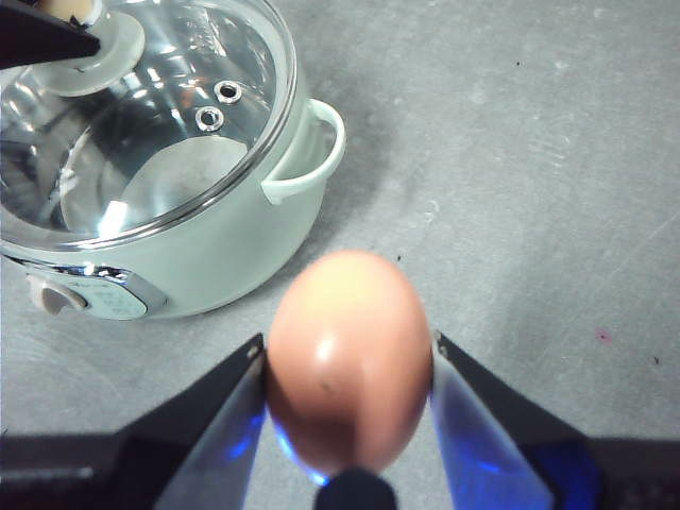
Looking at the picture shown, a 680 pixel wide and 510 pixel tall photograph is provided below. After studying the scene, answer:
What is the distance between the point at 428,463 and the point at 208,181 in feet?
0.92

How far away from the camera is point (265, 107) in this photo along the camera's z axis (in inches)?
14.88

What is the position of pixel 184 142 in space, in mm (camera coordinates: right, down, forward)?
(-146, -98, 428)

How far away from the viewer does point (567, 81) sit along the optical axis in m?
0.46

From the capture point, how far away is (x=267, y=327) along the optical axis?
37.9 cm

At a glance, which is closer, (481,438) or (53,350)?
(481,438)

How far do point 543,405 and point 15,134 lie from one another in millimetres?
432

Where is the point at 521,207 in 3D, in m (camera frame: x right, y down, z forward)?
(0.144, -0.038, 0.401)

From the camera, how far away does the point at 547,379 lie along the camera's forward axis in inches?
13.36

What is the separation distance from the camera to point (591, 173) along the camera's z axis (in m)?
0.41

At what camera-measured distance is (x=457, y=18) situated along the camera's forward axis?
0.51 m

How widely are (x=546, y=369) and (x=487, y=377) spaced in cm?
26.9

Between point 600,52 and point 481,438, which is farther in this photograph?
point 600,52

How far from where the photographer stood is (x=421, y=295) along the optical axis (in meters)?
0.38

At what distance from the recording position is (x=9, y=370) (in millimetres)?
383

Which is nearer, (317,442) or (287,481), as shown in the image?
(317,442)

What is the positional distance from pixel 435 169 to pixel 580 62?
0.19 meters

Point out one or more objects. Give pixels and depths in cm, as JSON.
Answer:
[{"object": "egg", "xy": [349, 356], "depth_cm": 10.3}, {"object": "pot", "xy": [191, 244], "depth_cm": 28.6}]
